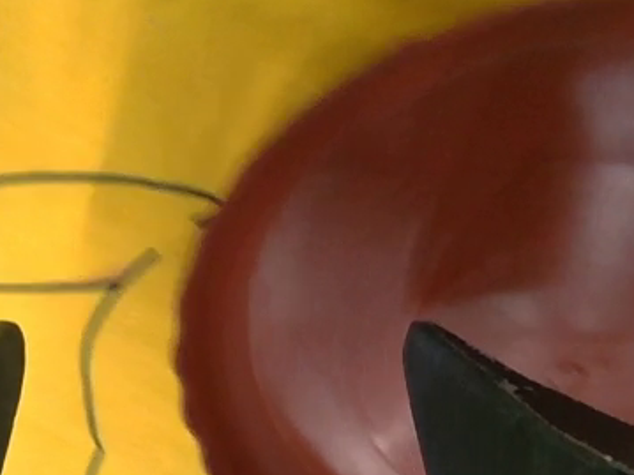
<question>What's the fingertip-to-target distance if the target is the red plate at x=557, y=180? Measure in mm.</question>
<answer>75 millimetres</answer>
